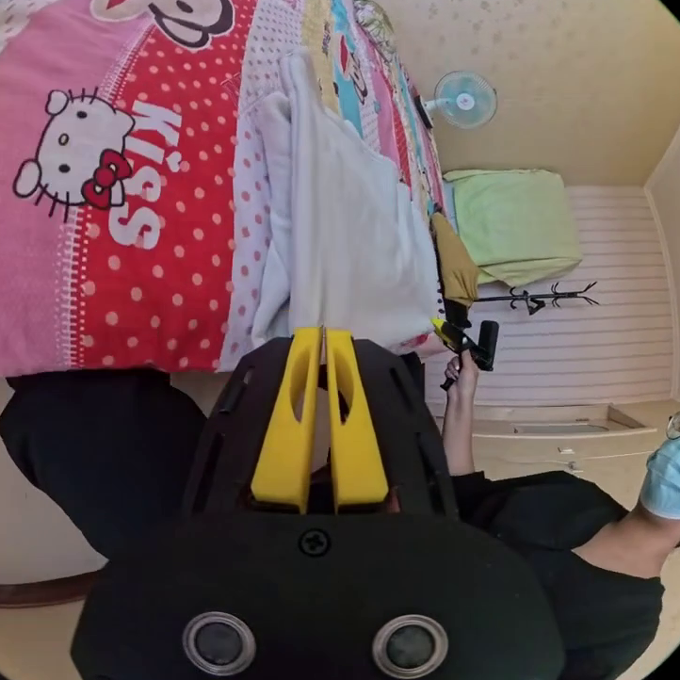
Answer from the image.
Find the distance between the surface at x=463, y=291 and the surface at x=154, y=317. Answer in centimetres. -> 97.9 centimetres
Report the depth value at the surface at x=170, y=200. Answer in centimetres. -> 12.8 centimetres
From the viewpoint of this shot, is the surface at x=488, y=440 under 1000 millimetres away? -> no
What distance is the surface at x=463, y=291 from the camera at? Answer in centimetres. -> 91.5 centimetres
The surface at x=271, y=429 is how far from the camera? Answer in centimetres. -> 7.6 centimetres
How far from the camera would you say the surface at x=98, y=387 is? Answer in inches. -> 4.7 inches
